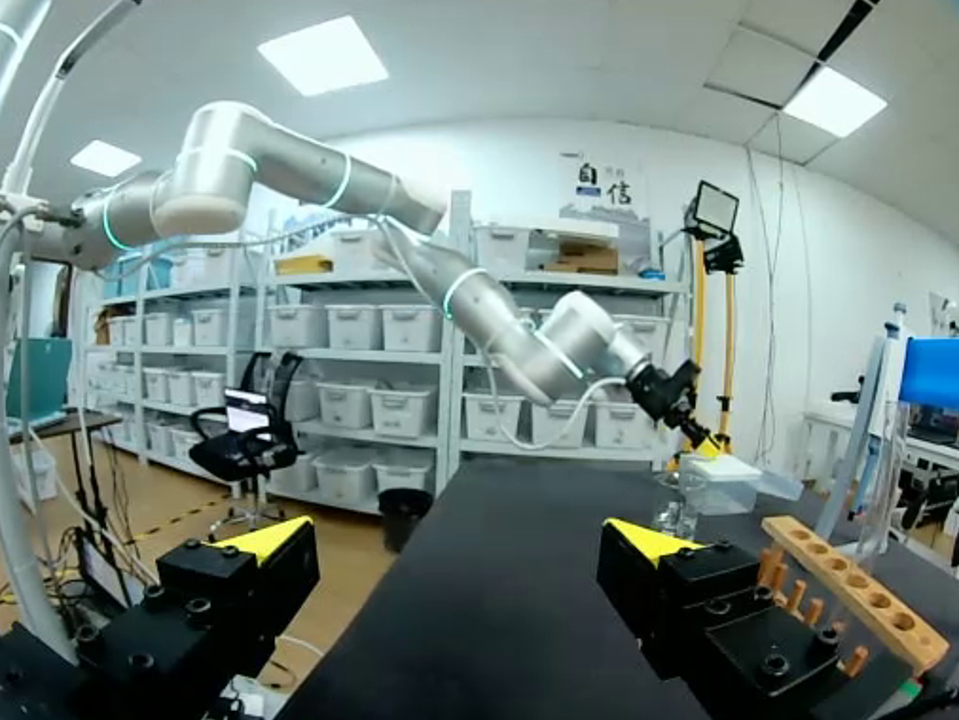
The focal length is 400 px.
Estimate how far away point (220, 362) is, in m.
2.511
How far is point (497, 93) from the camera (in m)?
2.040
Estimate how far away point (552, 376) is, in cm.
59.4
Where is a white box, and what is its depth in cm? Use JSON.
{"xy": [408, 324], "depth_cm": 198.2}
